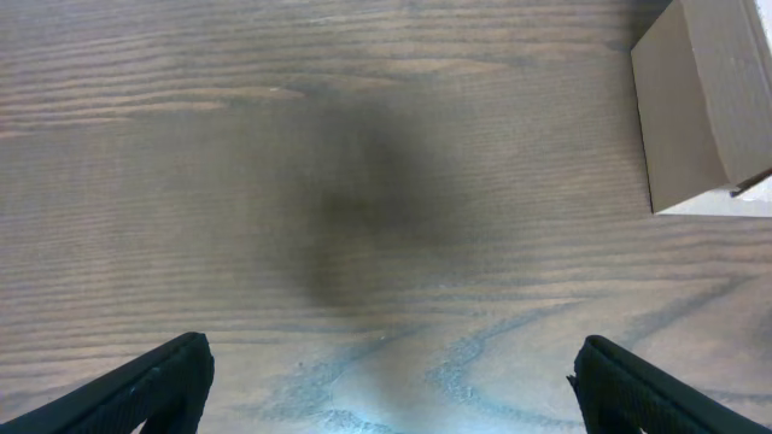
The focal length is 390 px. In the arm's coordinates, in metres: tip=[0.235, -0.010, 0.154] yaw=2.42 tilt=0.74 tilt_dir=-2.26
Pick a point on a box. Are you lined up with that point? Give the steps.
Box: at (701, 53)
Spot straight below the gripper: (393, 341)
Error right in the picture ≈ 0.181 m
Error up in the picture ≈ 0.164 m
Picture right, in the arm's axes = (cos(yaw), sin(yaw)) = (cos(2.42), sin(2.42)) = (-0.751, 0.661)
Picture up, in the arm's axes = (-sin(yaw), cos(yaw)) = (-0.661, -0.751)
Move = error right × picture right + error up × picture up = 0.181 × (-0.751, 0.661) + 0.164 × (-0.661, -0.751) = (-0.244, -0.004) m
Target = tip + move = (0.235, -0.010) + (-0.244, -0.004) = (-0.009, -0.014) m
Distance to move = √((-0.244)² + (-0.004)²) = 0.244 m
Lined up (within 0.02 m)? 0.244 ≥ 0.02, so no
